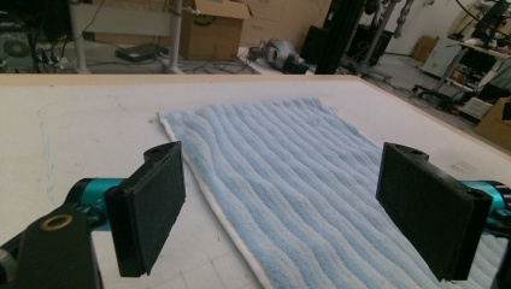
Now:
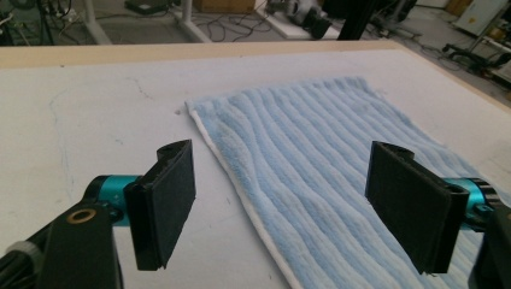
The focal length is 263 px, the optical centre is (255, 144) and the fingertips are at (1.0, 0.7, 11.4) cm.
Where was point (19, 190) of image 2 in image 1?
[5, 172]
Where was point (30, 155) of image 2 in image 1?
[17, 148]
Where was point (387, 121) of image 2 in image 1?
[337, 131]
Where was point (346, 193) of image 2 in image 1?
[293, 181]
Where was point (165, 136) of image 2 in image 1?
[137, 138]
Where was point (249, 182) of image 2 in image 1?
[205, 168]
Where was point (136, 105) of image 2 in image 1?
[114, 115]
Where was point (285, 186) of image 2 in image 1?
[238, 174]
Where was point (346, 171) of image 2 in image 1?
[295, 165]
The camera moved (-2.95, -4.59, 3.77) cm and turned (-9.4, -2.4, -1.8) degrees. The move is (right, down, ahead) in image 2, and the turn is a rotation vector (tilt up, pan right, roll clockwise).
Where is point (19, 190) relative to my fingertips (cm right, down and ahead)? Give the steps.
Match in image 1: (5, 172)
Lens distortion: small
Corrected for the turn = (5, 172) rotated by (9.4, 2.4, 1.8) degrees = (25, 121)
Shift in y = 121 - 190 = -69 px
Pixels from centre = 121 - 144 = -23 px
Depth = (focal length × move down - pixels from centre × move ahead) / shift = (263 × (-4.59) - (-23) × 3.77) / (-69) = (-1207.17 - (-86.71)) / (-69) = -1120.46 / (-69) = 16.2 cm
Right of the camera ≈ -14.7 cm
Down from the camera ≈ 2.9 cm
From the fingertips = (right, down, depth) - fingertips = (-14.7, 2.9, 16.2) - (1.0, 0.7, 11.4) = (-15.7, 2.2, 4.8) cm
Would the fingertips close on that exact spot? no
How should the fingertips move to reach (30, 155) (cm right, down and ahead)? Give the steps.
Match in image 1: (17, 148)
Lens distortion: small
Corrected for the turn = (17, 148) rotated by (9.4, 2.4, 1.8) degrees = (34, 98)
Shift in y = 98 - 155 = -57 px
Pixels from centre = 98 - 144 = -46 px
Depth = (focal length × move down - pixels from centre × move ahead) / shift = (263 × (-4.59) - (-46) × 3.77) / (-57) = (-1207.17 - (-173.42)) / (-57) = -1033.75 / (-57) = 18.1 cm
Right of the camera ≈ -15.7 cm
Down from the camera ≈ 0.8 cm
From the fingertips = (right, down, depth) - fingertips = (-15.7, 0.8, 18.1) - (1.0, 0.7, 11.4) = (-16.7, 0.1, 6.7) cm
Would the fingertips close on that exact spot? no
